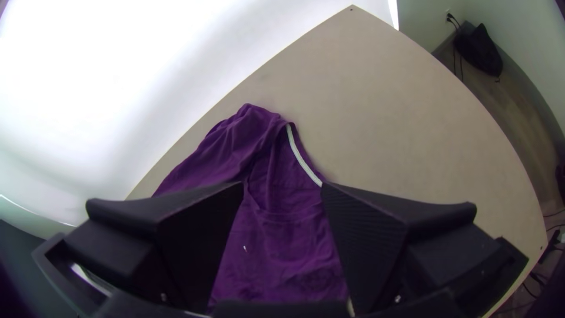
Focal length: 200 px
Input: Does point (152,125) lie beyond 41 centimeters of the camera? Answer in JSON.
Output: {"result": true}
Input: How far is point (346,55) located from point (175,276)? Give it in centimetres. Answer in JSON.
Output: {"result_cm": 43.3}
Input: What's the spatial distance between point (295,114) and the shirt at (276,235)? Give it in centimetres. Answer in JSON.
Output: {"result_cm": 22.7}
